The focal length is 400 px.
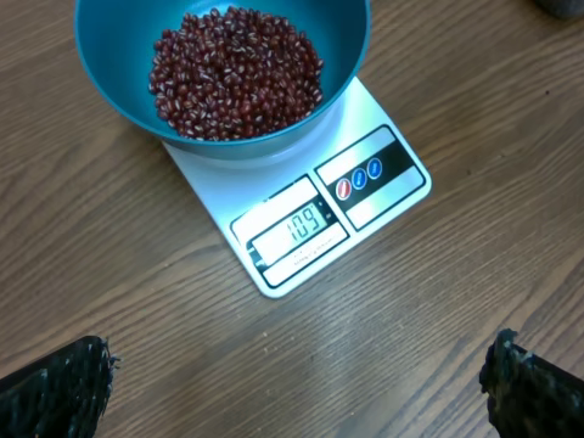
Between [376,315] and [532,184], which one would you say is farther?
[532,184]

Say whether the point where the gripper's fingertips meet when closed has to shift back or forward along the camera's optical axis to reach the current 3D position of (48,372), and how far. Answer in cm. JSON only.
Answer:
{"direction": "back", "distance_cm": 2.0}

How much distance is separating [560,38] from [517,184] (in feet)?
0.499

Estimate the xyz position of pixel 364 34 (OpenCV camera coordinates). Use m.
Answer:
(0.041, -0.105, 0.223)

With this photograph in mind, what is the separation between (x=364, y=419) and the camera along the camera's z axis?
268 mm

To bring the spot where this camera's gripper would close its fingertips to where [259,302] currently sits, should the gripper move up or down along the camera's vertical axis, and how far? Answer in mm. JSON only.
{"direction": "down", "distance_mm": 26}

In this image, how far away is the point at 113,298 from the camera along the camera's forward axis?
28.5 cm

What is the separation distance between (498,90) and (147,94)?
0.926 feet

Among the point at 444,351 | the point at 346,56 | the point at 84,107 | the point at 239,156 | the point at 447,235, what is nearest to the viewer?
the point at 239,156

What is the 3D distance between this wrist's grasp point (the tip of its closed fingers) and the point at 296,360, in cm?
19.3

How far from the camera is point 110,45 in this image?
24.3 cm

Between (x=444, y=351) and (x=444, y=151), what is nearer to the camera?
(x=444, y=351)

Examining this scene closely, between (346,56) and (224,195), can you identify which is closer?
(346,56)

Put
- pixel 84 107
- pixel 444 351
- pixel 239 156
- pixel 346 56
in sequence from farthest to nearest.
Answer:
pixel 84 107 > pixel 444 351 > pixel 346 56 > pixel 239 156

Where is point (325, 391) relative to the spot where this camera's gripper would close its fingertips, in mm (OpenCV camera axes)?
(21, 85, 176)

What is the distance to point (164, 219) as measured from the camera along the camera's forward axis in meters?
0.300

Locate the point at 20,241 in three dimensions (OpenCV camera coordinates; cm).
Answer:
(-20.0, 1.7, 29.5)

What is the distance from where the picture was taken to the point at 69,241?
11.61 inches

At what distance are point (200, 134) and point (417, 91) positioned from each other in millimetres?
186

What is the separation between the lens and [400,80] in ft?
1.090

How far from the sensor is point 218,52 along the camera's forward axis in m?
0.278

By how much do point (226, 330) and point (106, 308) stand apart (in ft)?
0.286

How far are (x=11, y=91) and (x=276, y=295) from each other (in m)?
0.273

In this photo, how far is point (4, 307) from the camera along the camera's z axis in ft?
0.928

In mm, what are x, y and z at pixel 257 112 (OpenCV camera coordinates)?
(-23, -71, 264)

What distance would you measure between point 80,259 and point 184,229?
7.7 centimetres

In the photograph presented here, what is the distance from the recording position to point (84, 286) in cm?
28.7
